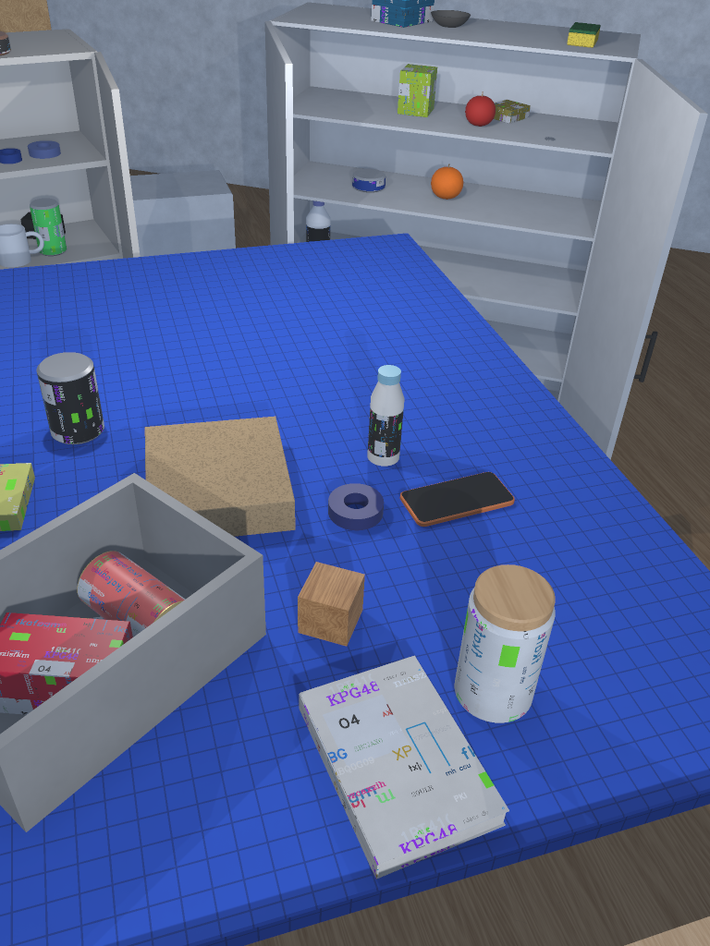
Work out how far the box at column 50, row 655 is from the camera's viewpoint. In mm, please. Roughly is fine. 808 millimetres
In three-dimensional space, how far apart are the box at column 50, row 655 and the bottle at column 385, row 418 (mm)? Roughly is fine. 520 millimetres
Depth to the bottle at column 385, row 418, please. In mm, please. Roughly is fine. 1123 millimetres
Let me know the depth of the phone at column 456, row 499. In mm, please. Roughly is fine. 1109 millimetres
How far into the scene is the point at column 145, row 154, counting from the camera (mm)? Roughly is fine. 3856 millimetres
How far into the scene is the point at column 385, row 511, counting from the camera (mm)? Roughly is fine. 1097 millimetres
hey which is further back, the point at column 324, row 619 or the point at column 348, row 456 The point at column 348, row 456
When you look at this photo, can you tell me which of the two, the point at column 87, row 711 or the point at column 298, row 541, is positioned farther away from the camera that took it? The point at column 298, row 541
